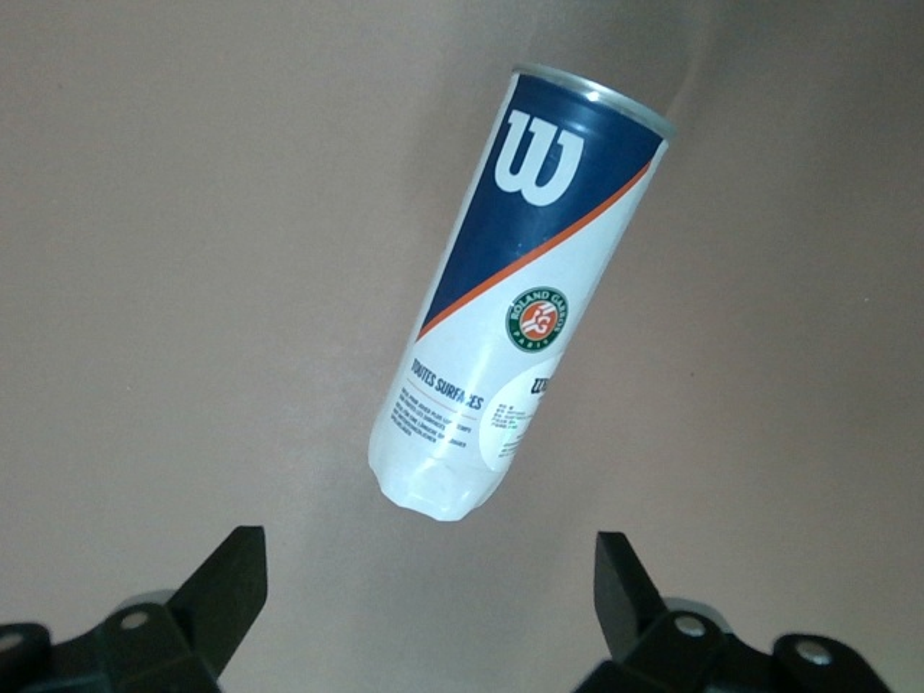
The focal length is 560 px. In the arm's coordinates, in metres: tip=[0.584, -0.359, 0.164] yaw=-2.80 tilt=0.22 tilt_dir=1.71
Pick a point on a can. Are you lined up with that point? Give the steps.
Can: at (572, 155)
Where the gripper would land: (452, 425)
Gap right in the image ≈ 0.050 m
Gap up in the image ≈ 0.116 m
Image right, in the arm's axes = (cos(yaw), sin(yaw)) = (cos(-2.80), sin(-2.80)) = (-0.942, -0.335)
Image up, in the arm's axes = (-sin(yaw), cos(yaw)) = (0.335, -0.942)
Move = gap right × image right + gap up × image up = 0.050 × (-0.942, -0.335) + 0.116 × (0.335, -0.942) = (-0.008, -0.126) m
Target = tip + move = (0.584, -0.359) + (-0.008, -0.126) = (0.576, -0.485) m
Distance to move = √((-0.008)² + (-0.126)²) = 0.126 m
Lined up (within 0.02 m)? 0.126 ≥ 0.02, so no
